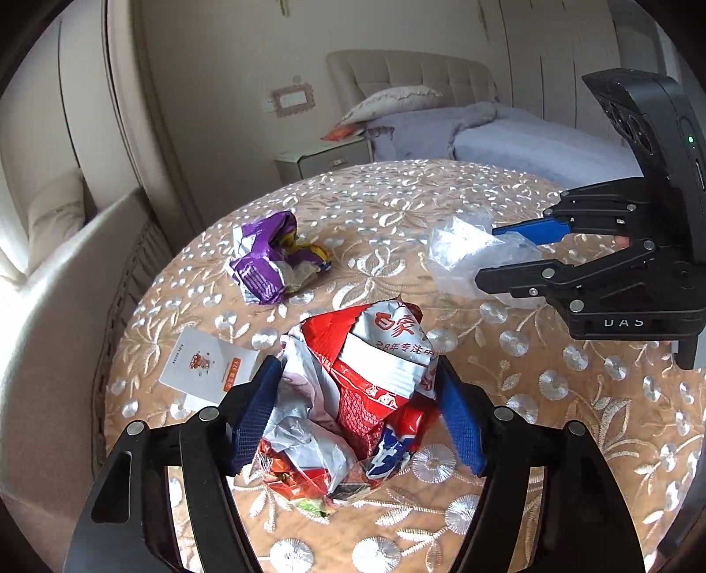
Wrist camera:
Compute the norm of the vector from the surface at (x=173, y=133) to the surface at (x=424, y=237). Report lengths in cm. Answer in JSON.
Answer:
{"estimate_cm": 149.3}
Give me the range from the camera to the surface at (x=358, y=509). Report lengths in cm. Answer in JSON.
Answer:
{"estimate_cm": 11.4}
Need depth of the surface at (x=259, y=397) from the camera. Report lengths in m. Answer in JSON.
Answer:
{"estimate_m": 0.083}
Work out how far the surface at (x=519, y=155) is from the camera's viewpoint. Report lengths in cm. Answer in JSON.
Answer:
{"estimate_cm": 77.3}
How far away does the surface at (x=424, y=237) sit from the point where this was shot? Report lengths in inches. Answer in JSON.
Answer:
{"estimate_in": 11.6}
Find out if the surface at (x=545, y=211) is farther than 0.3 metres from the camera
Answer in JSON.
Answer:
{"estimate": false}
